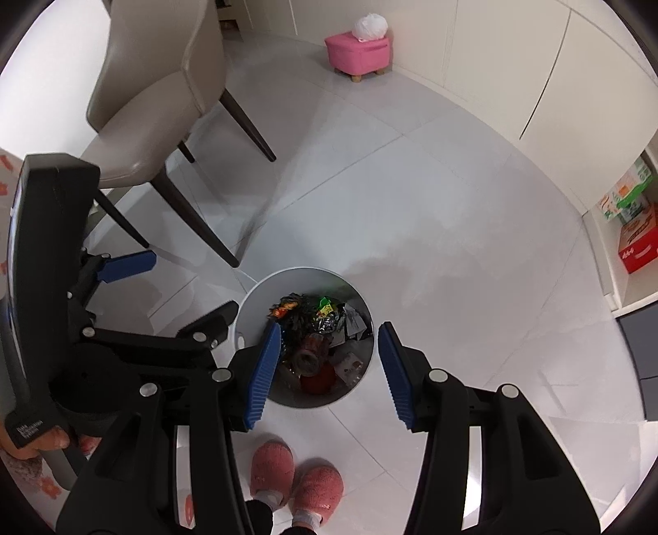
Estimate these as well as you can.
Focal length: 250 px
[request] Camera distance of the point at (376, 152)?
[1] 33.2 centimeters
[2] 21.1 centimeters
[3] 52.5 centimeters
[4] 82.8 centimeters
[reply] 4
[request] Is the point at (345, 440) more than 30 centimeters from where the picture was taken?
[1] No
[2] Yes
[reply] 2
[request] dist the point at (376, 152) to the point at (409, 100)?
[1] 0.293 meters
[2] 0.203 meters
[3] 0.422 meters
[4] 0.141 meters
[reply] 3
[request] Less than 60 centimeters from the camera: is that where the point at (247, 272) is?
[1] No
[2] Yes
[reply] 1
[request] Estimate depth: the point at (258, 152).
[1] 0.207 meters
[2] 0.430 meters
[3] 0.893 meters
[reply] 3
